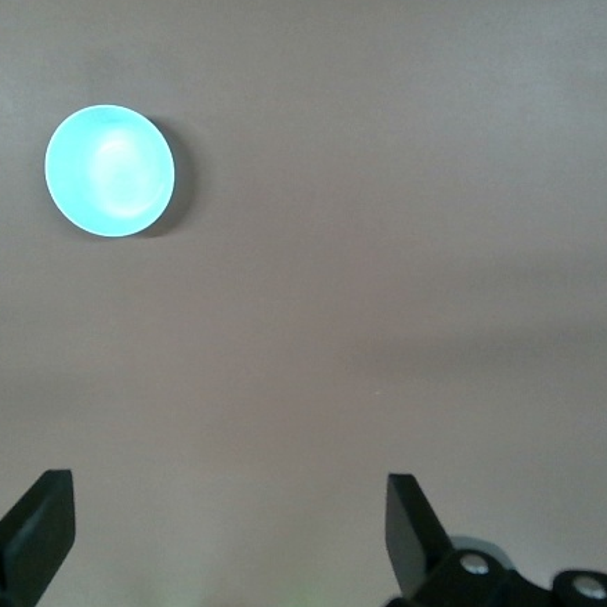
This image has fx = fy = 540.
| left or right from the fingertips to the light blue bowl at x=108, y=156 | left |
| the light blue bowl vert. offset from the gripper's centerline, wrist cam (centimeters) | 15 up |
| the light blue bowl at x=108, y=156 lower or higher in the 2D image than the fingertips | higher |
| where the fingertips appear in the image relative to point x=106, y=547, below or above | above |
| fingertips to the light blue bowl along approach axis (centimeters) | 39 |
